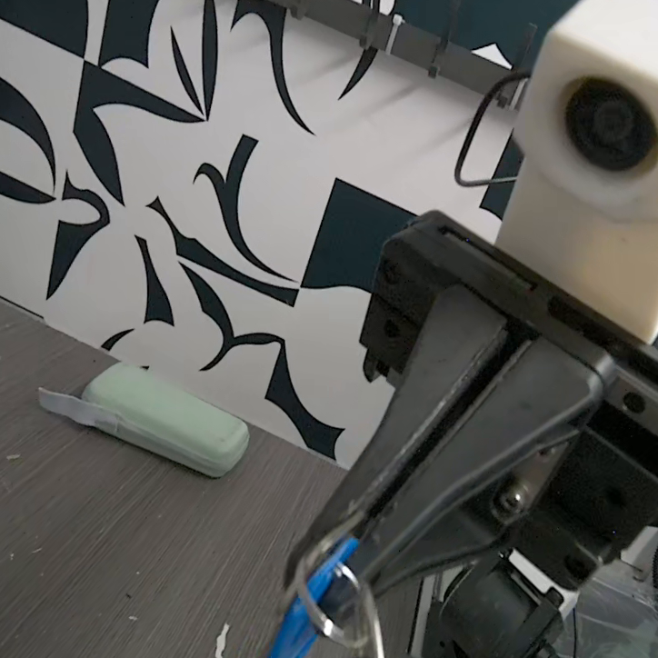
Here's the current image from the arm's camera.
Query: What would the pale green case near (131,404) measure tip to tip in centimetres? Tell me briefly.
Result: It measures roughly 17.6 centimeters.
Query: The pale green case near (131,404) width in centimetres? Tell me briefly.
Result: I'd estimate 7.4 centimeters.
Query: Could you estimate how far the pale green case near (131,404) is from the camera in centimetres? Tell me briefly.
Result: It's 63.4 centimeters away.
Query: How far back from the lens is the blue-tagged key near (294,639) in centimetres? Tell me briefly.
Result: That's 12.2 centimeters.
